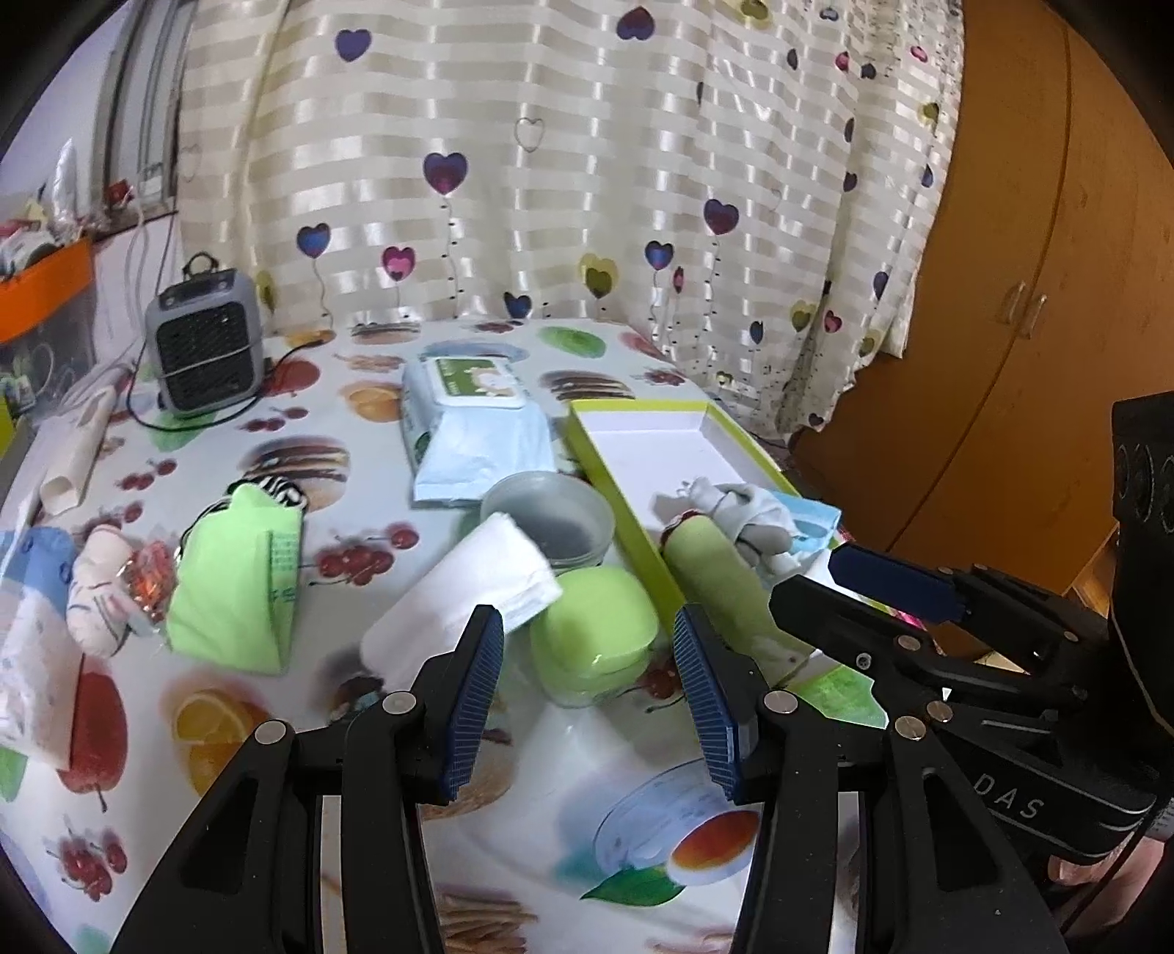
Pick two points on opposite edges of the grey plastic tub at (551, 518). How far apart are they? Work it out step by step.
Real size: about 7.1 cm
Opposite edges: (501, 479), (607, 552)
Size in pixels = sqrt((607 - 501)^2 + (552 - 479)^2) = 129 px
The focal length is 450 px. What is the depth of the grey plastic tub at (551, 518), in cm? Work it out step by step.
Depth = focal length * real size / size in pixels = 450 * 7.1 / 129 = 24.8 cm
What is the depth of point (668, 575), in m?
0.25
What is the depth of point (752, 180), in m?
0.60
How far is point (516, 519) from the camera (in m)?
0.23
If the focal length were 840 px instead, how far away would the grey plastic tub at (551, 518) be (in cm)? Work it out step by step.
Depth = focal length * real size / size in pixels = 840 * 7.1 / 129 = 46.2 cm
